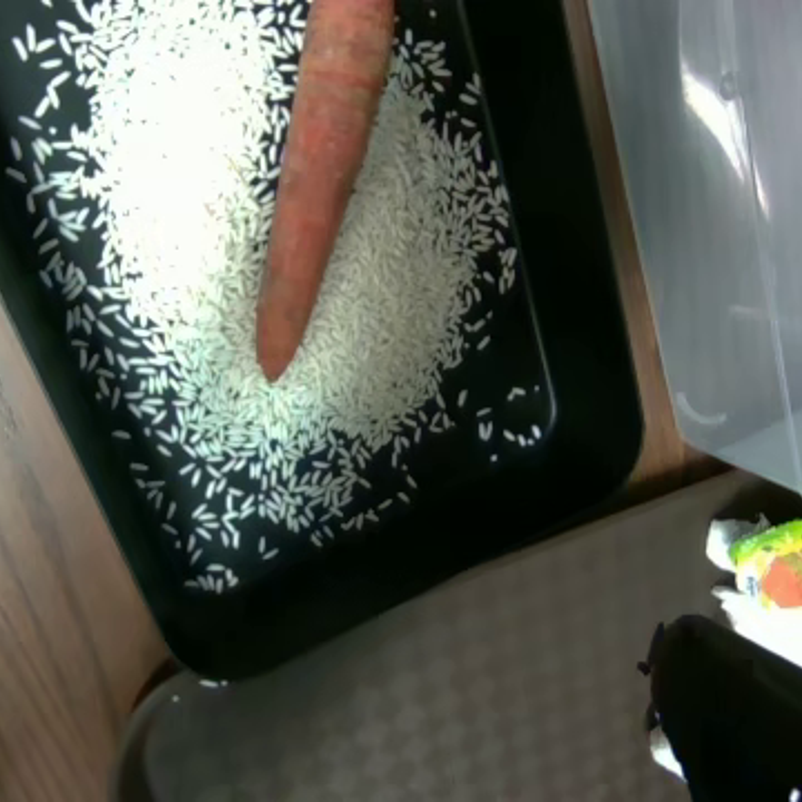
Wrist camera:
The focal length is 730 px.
Does the black tray at x=493, y=504 appear to the left or to the right of the carrot in the frame? Answer: Right.
To land on the black tray at x=493, y=504, should the carrot move up or down on screen? Answer: Down.
